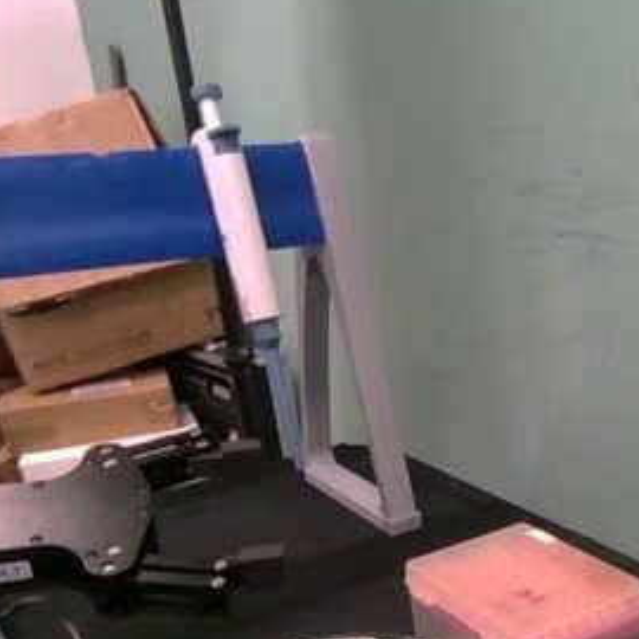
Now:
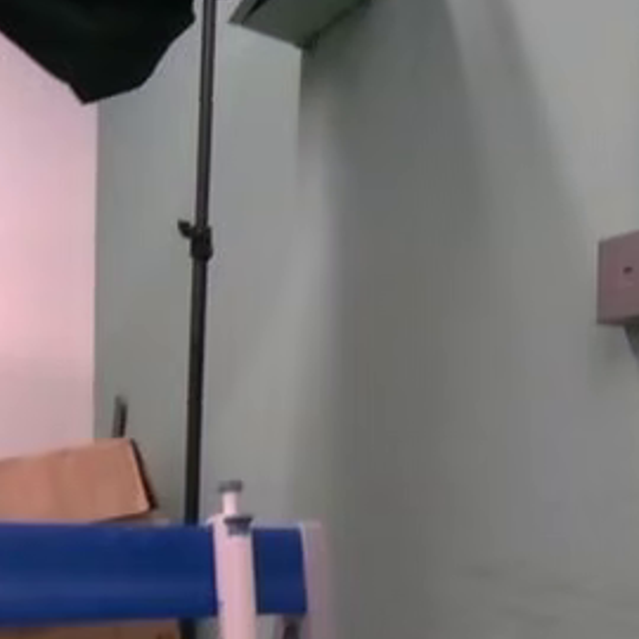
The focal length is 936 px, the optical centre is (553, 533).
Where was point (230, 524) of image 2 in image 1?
[216, 139]
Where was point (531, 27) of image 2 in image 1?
out of view
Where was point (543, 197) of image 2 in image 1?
out of view
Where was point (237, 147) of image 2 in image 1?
out of view
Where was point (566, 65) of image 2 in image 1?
out of view
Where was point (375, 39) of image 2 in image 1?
out of view
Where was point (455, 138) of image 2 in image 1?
out of view
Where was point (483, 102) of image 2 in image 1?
out of view
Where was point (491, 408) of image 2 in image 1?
out of view
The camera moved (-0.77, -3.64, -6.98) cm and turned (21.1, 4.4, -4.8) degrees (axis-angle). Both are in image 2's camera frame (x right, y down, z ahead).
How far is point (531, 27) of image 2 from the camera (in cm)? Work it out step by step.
Match in image 1: out of view, so can't triangulate
Depth by eye: about 109.3 cm
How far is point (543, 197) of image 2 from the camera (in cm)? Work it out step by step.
Match in image 1: out of view, so can't triangulate
Depth by eye: about 107.7 cm
